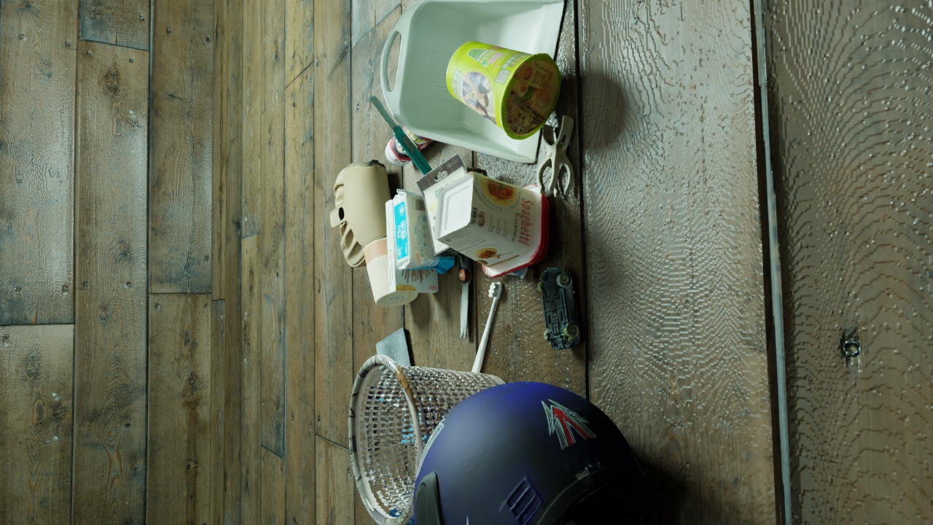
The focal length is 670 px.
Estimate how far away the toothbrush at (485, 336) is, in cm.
100.7
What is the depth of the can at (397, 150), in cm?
117.6
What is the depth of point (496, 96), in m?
0.820
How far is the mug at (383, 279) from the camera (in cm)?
120.3
